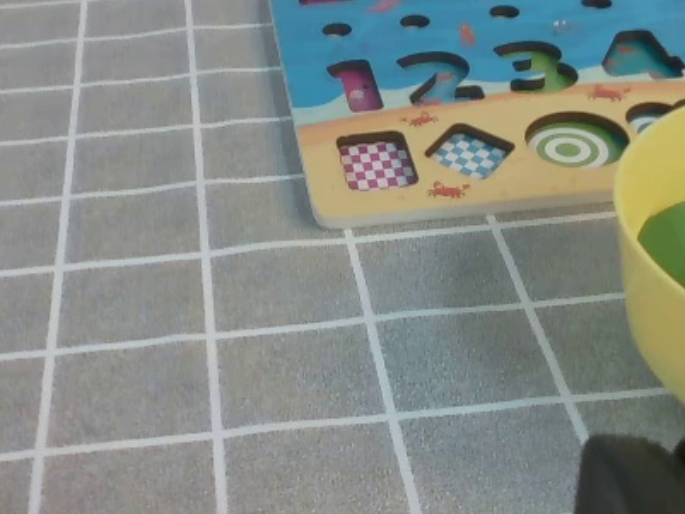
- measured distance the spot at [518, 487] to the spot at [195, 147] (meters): 0.191
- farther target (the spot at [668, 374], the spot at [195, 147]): spot at [195, 147]
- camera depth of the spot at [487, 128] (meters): 0.390
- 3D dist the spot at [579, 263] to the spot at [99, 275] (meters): 0.155
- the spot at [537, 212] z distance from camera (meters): 0.359
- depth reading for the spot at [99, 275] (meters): 0.338
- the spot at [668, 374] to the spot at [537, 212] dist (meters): 0.094
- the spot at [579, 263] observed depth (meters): 0.338
